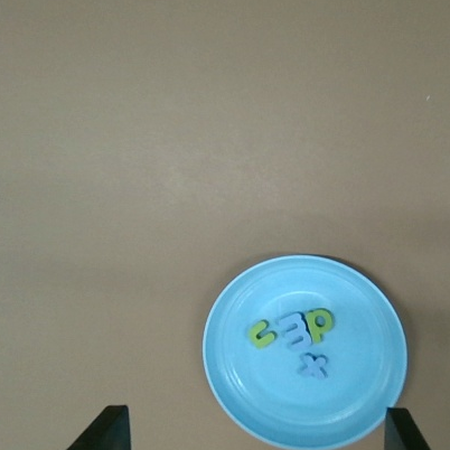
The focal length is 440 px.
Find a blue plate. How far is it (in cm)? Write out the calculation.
Position in the image: (307, 355)
Opposite edges: (204, 353), (405, 353)
Apparent size = 405 - 204 = 201 px
Real size ~ 19.8 cm
Distance = focal length * real size / apparent size = 440 * 19.8 / 201 = 43.3 cm
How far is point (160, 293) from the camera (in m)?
0.463
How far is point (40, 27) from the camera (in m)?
0.437
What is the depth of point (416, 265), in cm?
41.9
